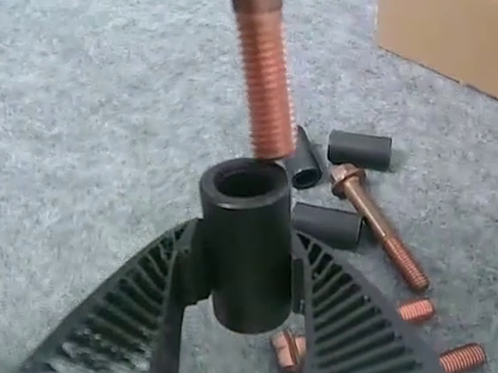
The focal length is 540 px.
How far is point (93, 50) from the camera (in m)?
0.39
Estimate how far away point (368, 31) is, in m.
0.38
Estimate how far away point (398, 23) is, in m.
0.35
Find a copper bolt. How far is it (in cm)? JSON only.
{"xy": [348, 178], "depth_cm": 28.2}
